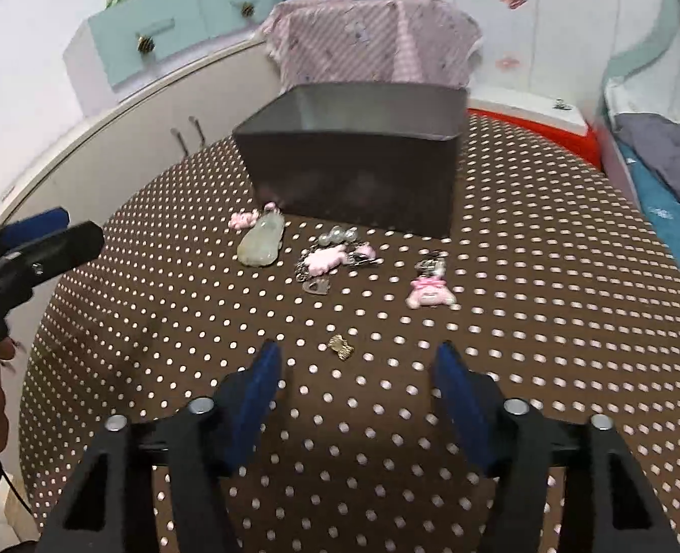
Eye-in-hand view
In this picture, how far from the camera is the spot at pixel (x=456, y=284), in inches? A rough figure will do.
6
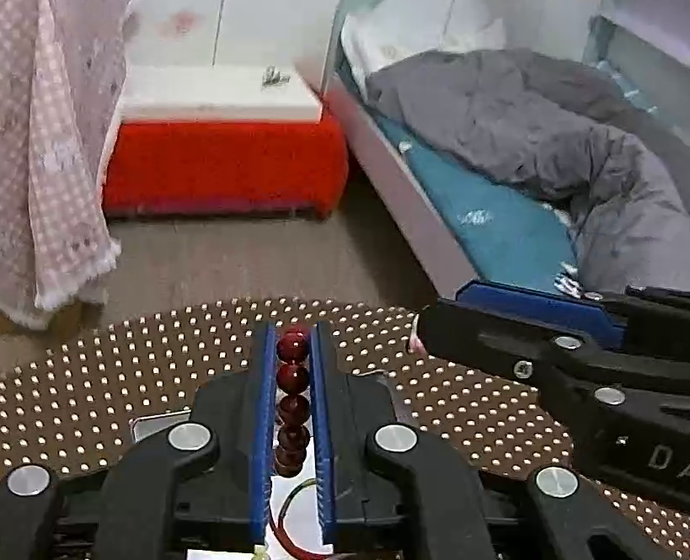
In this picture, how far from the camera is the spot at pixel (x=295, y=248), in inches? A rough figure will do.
60
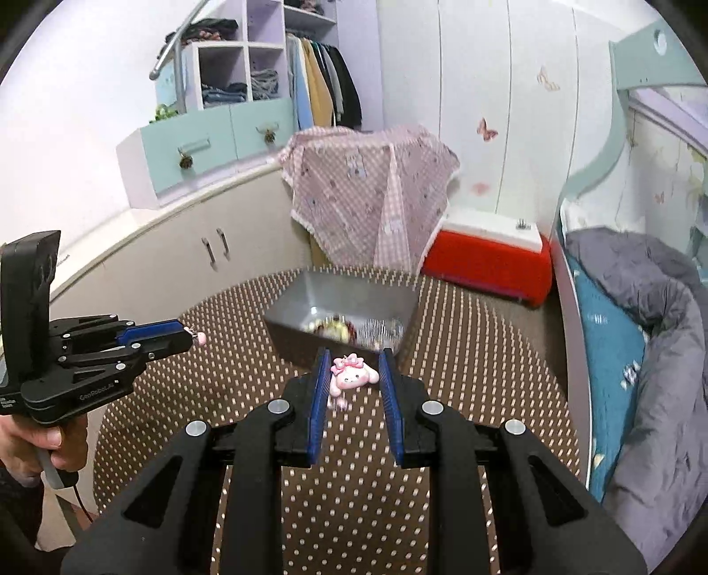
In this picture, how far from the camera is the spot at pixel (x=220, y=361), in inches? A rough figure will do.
12
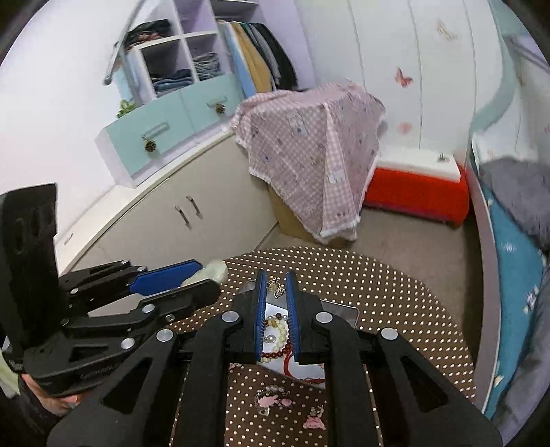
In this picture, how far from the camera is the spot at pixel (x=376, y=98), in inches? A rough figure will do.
40
